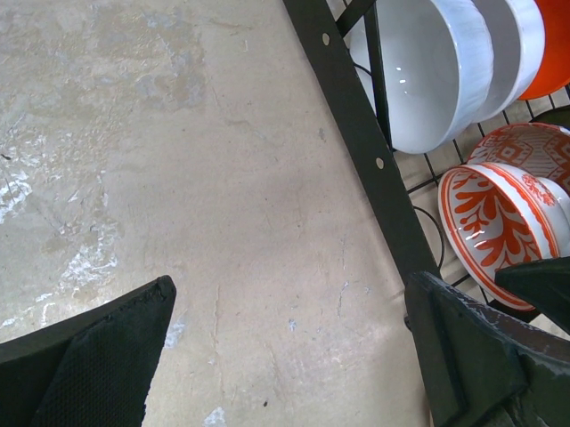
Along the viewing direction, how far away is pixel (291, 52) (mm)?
Around 321 mm
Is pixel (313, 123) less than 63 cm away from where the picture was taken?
Yes
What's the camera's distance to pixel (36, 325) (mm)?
Around 251 mm
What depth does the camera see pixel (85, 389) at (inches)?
Around 3.7 in
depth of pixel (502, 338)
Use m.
Around 0.080 m
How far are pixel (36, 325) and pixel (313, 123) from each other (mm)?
Around 242 mm
